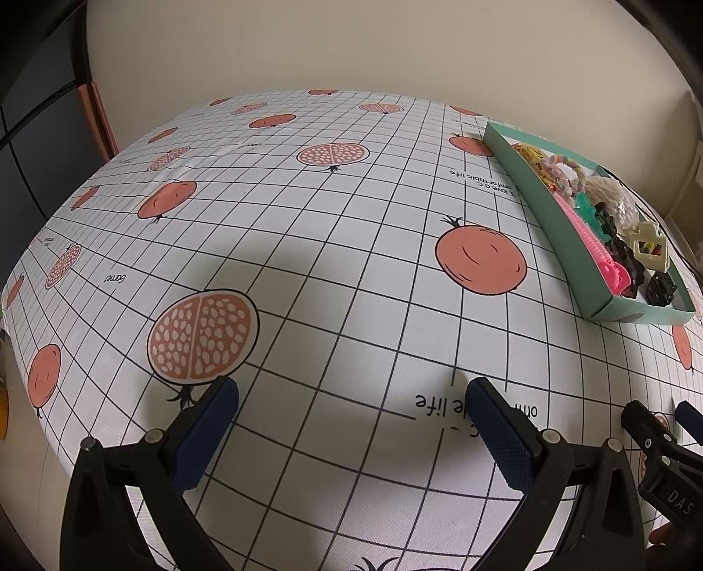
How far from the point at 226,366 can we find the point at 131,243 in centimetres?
16.5

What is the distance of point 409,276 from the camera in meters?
0.149

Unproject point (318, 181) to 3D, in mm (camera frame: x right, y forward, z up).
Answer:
(-26, 208, 101)

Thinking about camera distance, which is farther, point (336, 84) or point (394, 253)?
point (336, 84)

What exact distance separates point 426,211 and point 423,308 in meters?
0.086

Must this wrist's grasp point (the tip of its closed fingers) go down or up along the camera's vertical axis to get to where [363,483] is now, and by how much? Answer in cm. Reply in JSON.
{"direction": "down", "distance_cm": 3.7}

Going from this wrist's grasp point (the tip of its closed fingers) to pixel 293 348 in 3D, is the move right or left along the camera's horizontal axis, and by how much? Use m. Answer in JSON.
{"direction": "left", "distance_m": 0.026}

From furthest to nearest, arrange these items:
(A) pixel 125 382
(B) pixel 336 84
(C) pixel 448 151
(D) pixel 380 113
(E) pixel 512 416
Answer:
(B) pixel 336 84 > (D) pixel 380 113 > (C) pixel 448 151 > (A) pixel 125 382 > (E) pixel 512 416

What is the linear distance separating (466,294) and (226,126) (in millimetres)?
428

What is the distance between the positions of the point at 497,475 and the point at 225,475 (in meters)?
0.117

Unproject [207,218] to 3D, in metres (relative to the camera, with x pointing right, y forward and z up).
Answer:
(-0.112, 0.184, 0.065)

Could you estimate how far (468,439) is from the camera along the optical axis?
9.8cm

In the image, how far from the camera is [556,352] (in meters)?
0.118

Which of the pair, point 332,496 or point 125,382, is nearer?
point 332,496

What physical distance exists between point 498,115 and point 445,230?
0.476 meters

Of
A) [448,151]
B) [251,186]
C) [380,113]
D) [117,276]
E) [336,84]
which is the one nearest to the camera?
[117,276]

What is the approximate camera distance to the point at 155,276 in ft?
0.496

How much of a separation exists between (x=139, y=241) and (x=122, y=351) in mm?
108

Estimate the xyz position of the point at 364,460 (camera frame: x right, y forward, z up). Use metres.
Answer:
(0.006, 0.095, -0.063)

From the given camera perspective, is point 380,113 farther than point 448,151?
Yes

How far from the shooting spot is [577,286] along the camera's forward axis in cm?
13.8

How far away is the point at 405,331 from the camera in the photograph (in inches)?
5.07

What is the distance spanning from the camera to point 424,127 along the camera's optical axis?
11.84 inches

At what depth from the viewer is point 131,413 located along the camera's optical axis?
3.87 inches

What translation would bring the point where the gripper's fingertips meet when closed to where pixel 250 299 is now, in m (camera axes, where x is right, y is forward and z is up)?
(-0.054, 0.009, 0.036)

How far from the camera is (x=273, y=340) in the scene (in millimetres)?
126

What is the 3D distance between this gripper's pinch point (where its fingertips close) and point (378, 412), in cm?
2.9
